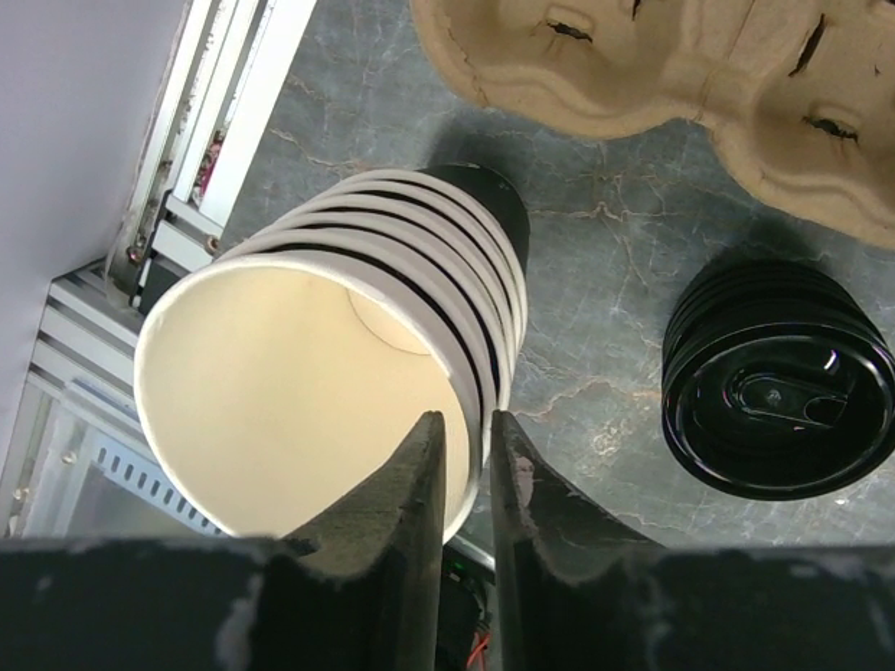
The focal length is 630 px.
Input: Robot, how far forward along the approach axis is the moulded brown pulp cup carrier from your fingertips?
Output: 5.3 in
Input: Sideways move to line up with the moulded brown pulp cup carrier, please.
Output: Right 6.2 in
